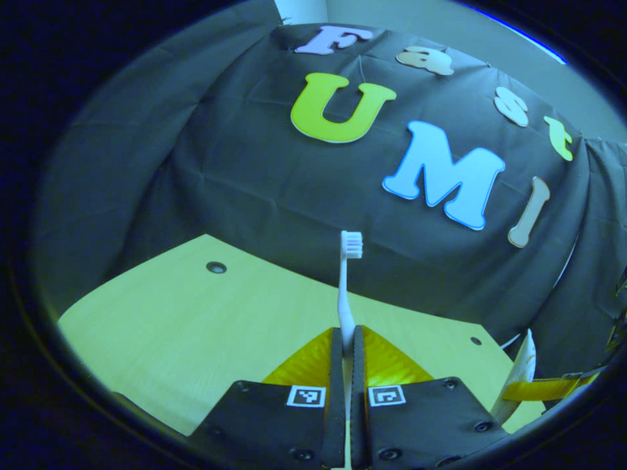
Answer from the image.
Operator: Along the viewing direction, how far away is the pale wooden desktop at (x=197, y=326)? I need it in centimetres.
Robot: 31.9 cm
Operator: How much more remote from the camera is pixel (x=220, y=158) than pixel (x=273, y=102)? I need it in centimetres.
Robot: 9.1 cm
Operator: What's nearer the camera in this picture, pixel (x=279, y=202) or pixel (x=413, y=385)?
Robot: pixel (x=413, y=385)
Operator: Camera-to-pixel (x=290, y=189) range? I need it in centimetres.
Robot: 65.7 cm
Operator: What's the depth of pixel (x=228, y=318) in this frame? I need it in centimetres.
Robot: 37.9 cm
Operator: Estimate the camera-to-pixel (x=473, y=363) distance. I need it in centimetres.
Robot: 37.2 cm
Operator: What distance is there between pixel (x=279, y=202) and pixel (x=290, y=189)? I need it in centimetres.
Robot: 6.3 cm
